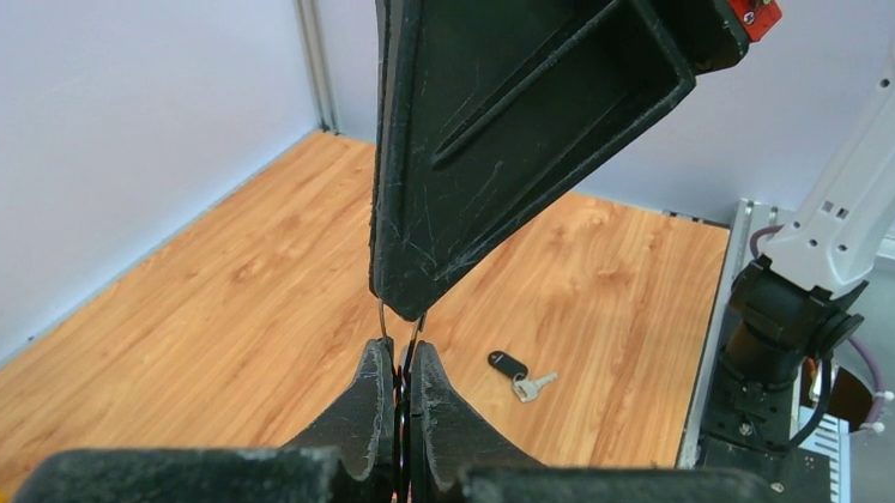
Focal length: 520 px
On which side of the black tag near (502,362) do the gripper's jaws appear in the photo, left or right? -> left
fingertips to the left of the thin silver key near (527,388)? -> Yes.
